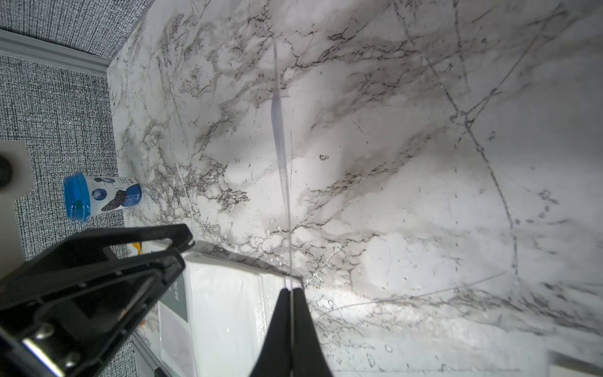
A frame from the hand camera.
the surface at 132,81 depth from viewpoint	468 mm
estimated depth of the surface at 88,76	590 mm
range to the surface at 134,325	140 mm
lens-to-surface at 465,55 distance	125 mm
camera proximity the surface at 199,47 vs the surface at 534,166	the surface at 534,166
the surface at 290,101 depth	207 mm
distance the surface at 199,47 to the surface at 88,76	540 mm
